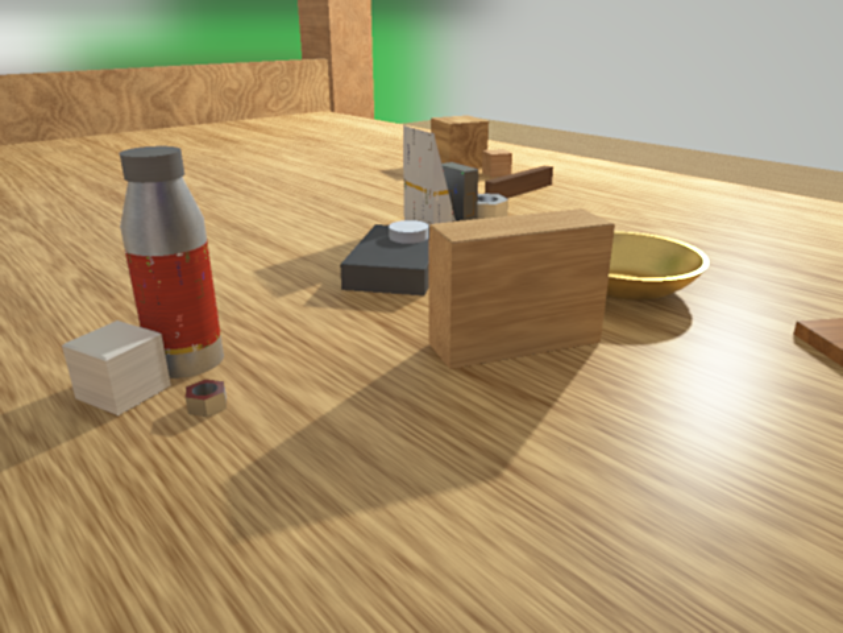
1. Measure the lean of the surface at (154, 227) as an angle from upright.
roughly 18 degrees
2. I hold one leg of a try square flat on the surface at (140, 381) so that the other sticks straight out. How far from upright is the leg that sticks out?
roughly 90 degrees
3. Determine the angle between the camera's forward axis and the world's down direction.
roughly 65 degrees
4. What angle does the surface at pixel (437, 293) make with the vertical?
roughly 0 degrees
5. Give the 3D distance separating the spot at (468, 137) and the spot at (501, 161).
roughly 0.06 meters
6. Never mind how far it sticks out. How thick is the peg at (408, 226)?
roughly 0.03 meters
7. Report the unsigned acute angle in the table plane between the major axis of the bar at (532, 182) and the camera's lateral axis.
roughly 46 degrees
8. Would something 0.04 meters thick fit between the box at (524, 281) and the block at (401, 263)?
yes
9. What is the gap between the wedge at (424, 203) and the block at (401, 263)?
roughly 0.03 meters
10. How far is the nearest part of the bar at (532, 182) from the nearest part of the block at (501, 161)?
roughly 0.05 meters
